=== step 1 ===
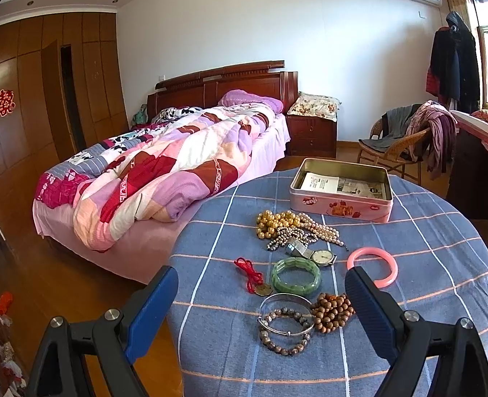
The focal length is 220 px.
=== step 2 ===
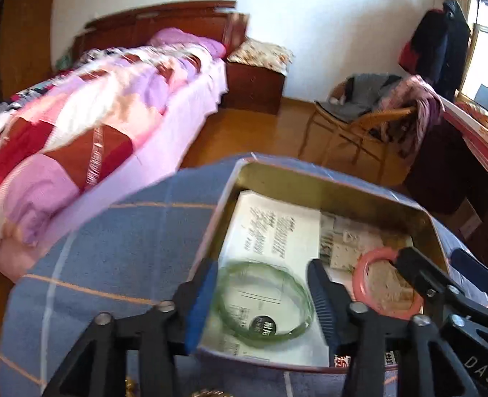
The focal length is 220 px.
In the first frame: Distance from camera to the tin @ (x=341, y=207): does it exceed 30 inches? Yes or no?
no
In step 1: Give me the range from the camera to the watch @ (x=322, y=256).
11.8 inches
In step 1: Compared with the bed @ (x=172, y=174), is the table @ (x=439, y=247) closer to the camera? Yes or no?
yes
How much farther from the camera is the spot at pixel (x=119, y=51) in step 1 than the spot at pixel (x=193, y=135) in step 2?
58.3 inches
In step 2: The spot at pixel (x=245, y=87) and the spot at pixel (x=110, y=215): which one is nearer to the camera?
the spot at pixel (x=110, y=215)
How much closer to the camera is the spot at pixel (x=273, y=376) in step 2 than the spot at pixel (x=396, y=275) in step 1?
5.1 inches
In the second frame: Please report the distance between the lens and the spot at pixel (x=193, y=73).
43.6 inches
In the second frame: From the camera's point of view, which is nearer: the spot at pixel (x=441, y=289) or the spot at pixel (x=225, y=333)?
the spot at pixel (x=441, y=289)
